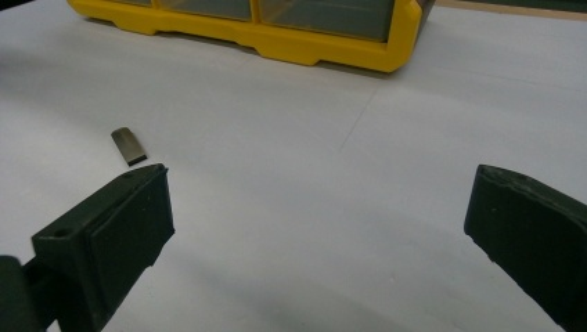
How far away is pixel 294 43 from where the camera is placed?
250mm

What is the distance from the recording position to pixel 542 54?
0.855 ft

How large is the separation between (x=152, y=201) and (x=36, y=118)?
0.719 feet

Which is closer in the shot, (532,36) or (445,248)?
(445,248)

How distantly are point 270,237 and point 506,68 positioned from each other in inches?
9.53

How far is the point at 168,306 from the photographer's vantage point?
0.125 meters

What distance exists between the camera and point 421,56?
0.879ft

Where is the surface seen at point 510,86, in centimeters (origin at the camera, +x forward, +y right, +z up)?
(22.8, 16.6, 6.1)

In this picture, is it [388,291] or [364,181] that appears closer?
[388,291]

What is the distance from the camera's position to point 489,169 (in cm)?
8.3

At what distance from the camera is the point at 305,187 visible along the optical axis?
0.549 ft

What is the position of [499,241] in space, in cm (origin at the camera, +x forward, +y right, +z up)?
(7.8, 5.4, -2.0)

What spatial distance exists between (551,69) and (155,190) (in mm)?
306

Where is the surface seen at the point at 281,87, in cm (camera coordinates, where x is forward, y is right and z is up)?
(24.1, -0.9, 6.2)

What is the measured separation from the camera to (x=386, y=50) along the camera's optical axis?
0.221m

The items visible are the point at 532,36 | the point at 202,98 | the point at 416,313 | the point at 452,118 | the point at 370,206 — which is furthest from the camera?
the point at 532,36

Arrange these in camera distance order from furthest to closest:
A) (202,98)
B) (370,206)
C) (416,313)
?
(202,98)
(370,206)
(416,313)

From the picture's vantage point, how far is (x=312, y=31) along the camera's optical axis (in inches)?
9.77

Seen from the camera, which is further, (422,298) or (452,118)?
(452,118)

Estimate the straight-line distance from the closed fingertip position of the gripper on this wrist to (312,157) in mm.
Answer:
73

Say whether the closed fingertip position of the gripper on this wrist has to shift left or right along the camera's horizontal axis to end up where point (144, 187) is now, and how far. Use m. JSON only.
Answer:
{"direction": "left", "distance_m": 0.045}

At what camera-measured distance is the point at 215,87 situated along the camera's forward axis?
0.246 meters

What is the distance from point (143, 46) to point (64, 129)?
0.448 ft

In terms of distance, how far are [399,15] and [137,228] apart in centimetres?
20.6

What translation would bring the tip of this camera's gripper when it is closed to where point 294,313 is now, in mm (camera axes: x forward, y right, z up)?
(9, -8, -53)

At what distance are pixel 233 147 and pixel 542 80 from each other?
0.789ft

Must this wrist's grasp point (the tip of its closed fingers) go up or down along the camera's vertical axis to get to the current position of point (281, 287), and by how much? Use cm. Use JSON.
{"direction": "down", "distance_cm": 4.5}
